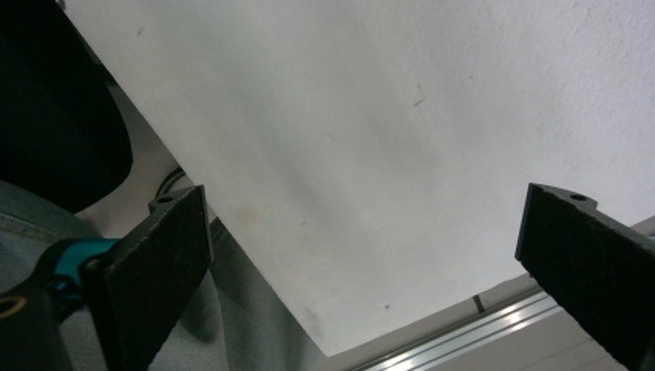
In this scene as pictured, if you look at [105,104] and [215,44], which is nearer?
[215,44]

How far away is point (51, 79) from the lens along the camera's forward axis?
0.251 metres

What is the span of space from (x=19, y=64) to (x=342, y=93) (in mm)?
242

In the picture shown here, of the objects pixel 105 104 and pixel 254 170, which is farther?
pixel 105 104

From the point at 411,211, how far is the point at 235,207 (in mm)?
84

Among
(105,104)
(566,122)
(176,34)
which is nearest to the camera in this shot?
(176,34)

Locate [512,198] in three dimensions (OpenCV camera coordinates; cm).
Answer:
(9.1, 0.7, 16.4)

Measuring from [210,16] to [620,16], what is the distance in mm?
168

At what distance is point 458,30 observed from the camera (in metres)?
0.137

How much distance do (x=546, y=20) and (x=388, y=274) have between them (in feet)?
0.437

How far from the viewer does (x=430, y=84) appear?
14.4 centimetres

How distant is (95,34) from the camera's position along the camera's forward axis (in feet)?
0.424

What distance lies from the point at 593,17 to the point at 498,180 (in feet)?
0.251

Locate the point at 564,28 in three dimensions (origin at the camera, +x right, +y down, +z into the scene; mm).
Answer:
(100, -66, 140)

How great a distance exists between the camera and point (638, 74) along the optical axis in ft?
0.486

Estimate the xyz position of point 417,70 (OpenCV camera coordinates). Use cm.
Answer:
(3.8, -4.8, 14.1)

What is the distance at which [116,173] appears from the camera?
311mm

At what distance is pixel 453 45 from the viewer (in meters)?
0.139

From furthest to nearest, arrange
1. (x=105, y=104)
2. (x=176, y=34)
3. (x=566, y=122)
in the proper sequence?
1. (x=105, y=104)
2. (x=566, y=122)
3. (x=176, y=34)

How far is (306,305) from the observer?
0.176 meters

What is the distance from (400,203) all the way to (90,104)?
0.273m

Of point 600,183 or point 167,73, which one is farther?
point 600,183

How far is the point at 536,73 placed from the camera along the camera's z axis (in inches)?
5.71
